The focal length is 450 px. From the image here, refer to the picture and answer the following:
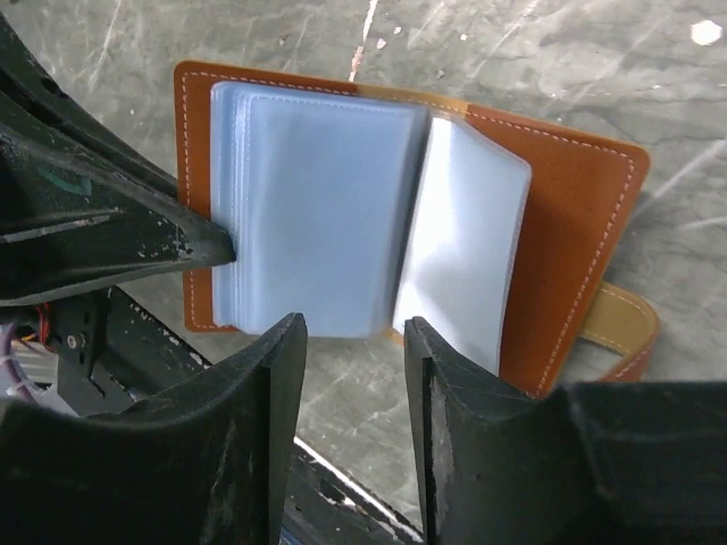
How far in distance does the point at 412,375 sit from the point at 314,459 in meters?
0.148

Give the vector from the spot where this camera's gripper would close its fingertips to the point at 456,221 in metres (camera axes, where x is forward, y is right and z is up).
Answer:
(0.002, 0.032, 0.033)

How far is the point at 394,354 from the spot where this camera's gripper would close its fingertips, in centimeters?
5.9

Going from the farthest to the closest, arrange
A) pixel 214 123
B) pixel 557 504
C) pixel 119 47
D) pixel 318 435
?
pixel 119 47 > pixel 318 435 > pixel 214 123 > pixel 557 504

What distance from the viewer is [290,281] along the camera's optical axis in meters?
0.167

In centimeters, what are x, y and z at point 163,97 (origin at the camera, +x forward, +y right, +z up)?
(25.6, -12.1, 10.0)

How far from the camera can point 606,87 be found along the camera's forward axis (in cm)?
14.7

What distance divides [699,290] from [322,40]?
177 millimetres

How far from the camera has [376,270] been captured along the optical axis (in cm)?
17.0

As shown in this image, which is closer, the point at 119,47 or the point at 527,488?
the point at 527,488

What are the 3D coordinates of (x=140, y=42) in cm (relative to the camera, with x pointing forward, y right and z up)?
(26.0, -13.6, 13.3)

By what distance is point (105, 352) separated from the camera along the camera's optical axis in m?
0.324

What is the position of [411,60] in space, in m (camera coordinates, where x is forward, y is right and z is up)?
(0.179, 0.016, 0.084)

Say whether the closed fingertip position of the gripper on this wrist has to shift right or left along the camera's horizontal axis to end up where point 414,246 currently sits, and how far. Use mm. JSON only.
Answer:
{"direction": "right", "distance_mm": 19}

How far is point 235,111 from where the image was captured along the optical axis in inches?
5.68

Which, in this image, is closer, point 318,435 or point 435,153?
point 435,153

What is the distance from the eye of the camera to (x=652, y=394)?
33 mm

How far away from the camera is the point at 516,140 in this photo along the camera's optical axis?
144 millimetres

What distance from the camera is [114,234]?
0.509 feet

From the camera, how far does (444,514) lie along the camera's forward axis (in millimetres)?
75

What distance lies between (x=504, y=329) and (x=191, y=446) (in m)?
0.134

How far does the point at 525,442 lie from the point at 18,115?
166 mm

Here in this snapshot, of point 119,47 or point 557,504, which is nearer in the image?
point 557,504

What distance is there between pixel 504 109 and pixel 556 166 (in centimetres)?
3.7

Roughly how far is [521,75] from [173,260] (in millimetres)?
142

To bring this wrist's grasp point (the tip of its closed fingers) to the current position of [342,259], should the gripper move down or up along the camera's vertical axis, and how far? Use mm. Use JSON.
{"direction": "up", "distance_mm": 20}

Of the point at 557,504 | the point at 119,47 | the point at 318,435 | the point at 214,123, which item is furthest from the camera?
the point at 119,47
